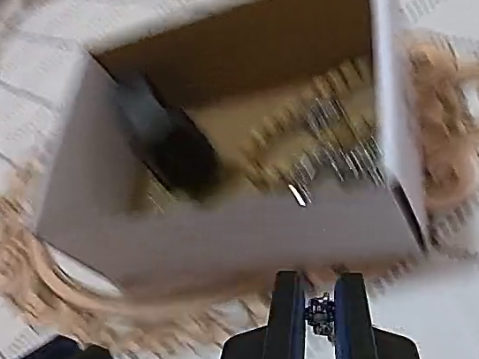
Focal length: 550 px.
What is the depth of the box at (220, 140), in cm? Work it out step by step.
Actual span: about 13.6 cm
Opposite edges: (204, 13), (238, 277)
Apparent span = sqrt((238 - 204)^2 + (277 - 13)^2) = 266 px
Depth = focal length * actual span / apparent span = 550 * 13.6 / 266 = 28.1 cm
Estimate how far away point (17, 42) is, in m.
0.483
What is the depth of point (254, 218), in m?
0.210
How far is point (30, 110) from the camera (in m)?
0.409
